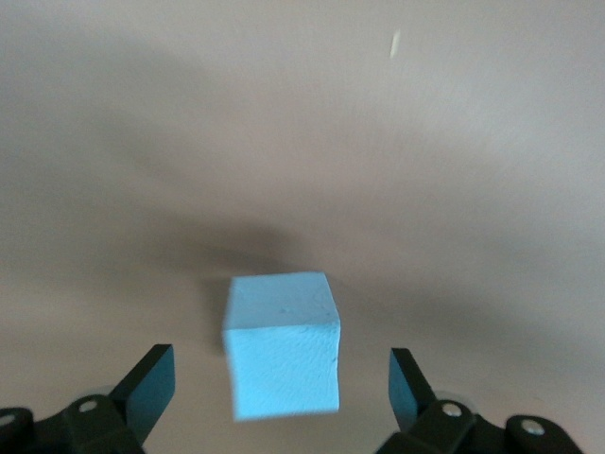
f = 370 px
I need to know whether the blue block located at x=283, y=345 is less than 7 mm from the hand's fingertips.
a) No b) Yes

a

